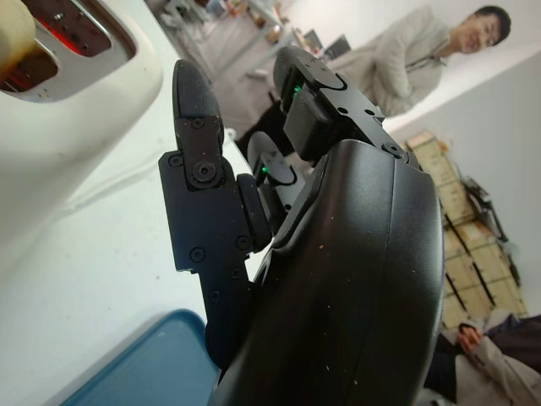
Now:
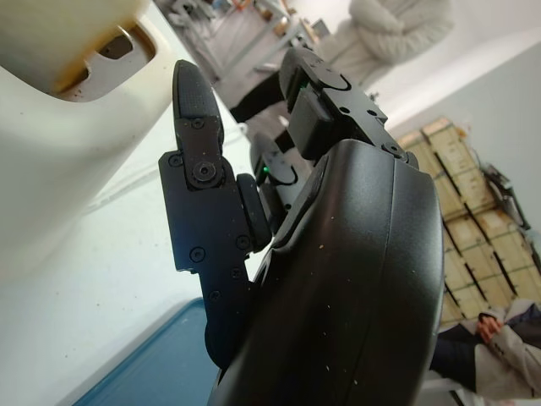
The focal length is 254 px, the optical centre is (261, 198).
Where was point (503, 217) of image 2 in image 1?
[482, 229]
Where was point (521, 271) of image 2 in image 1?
[499, 282]
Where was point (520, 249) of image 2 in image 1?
[498, 261]
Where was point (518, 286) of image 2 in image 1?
[496, 297]
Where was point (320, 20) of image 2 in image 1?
[312, 31]
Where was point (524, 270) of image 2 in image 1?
[502, 281]
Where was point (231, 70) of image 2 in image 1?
[222, 74]
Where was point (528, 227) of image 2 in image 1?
[506, 240]
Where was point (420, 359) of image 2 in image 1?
on the gripper
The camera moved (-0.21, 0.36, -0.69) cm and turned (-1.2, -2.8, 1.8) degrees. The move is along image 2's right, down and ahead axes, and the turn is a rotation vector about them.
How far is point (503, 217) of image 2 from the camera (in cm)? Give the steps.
Match in image 1: (482, 229)
Lens distortion: small
Corrected for the turn = (482, 229) rotated by (1.2, 2.8, -1.8) degrees = (505, 217)
Disparity in x = 505 - 503 = 2 px, too small to triangulate
Estimated depth ≈ 228.6 cm
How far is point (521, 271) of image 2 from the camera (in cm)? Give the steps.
Match in image 1: (499, 282)
Lens distortion: too large to triangulate
Estimated depth ≈ 224.8 cm
